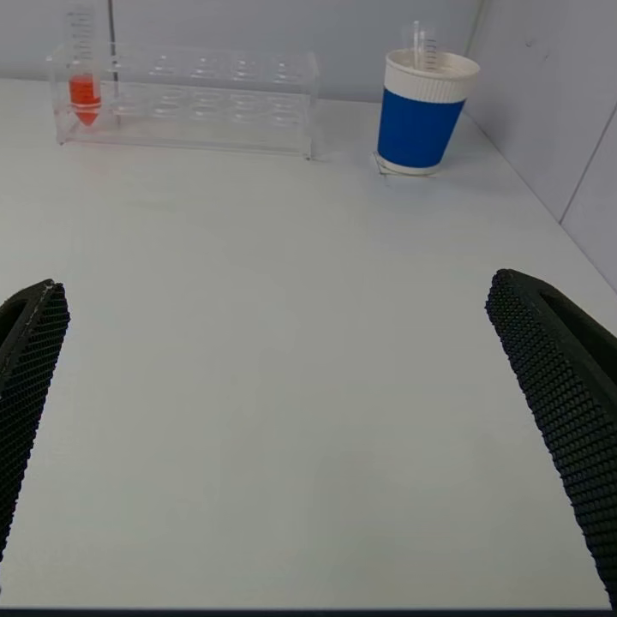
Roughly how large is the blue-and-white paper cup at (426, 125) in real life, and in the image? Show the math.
Real span ≈ 8.8 cm
Edge pixels: (421, 174), (432, 71)
Span in the image = sqrt((432 - 421)^2 + (174 - 71)^2) = 104 px
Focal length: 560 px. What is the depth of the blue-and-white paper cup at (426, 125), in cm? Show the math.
Depth = focal length * real span / span in the image = 560 * 8.8 / 104 = 47.4 cm
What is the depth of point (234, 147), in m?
0.526
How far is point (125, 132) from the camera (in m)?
0.526
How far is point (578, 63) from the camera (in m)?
0.433
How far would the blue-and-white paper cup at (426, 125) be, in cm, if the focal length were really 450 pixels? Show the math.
Depth = focal length * real span / span in the image = 450 * 8.8 / 104 = 38.1 cm
